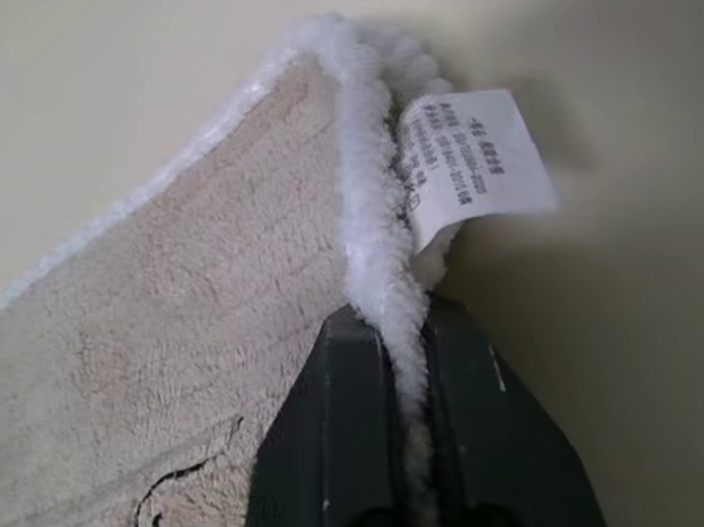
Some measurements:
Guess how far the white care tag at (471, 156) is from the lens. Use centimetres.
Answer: Roughly 8.4 centimetres.
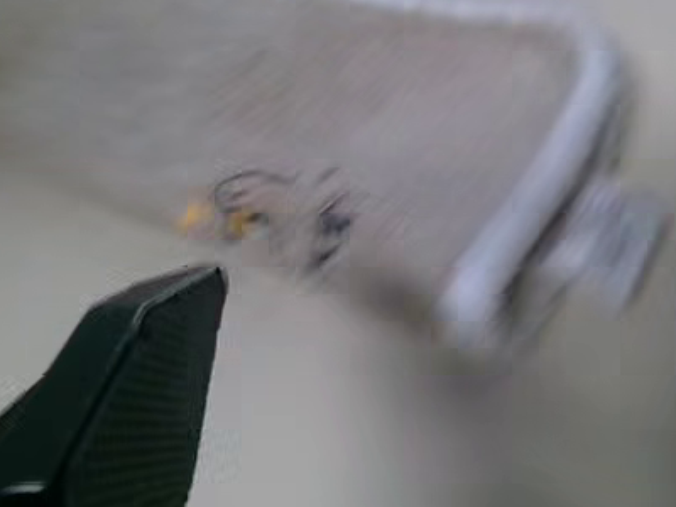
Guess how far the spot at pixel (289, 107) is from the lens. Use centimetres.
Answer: Roughly 19.8 centimetres.
